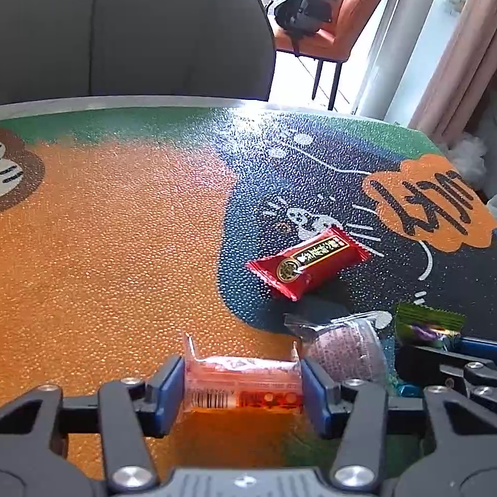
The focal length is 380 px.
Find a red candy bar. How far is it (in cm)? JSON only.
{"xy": [294, 271], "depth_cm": 19.9}
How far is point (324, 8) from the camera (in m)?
1.348
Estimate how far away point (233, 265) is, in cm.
21.6
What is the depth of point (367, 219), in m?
0.264
